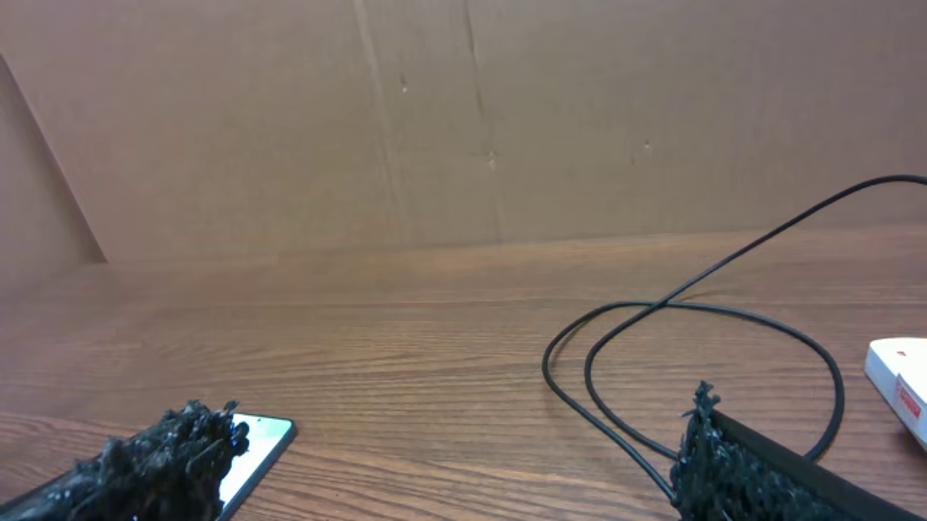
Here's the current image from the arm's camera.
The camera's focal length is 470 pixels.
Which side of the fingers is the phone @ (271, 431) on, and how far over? 15.2 cm to the left
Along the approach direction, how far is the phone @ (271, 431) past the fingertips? approx. 21.1 cm
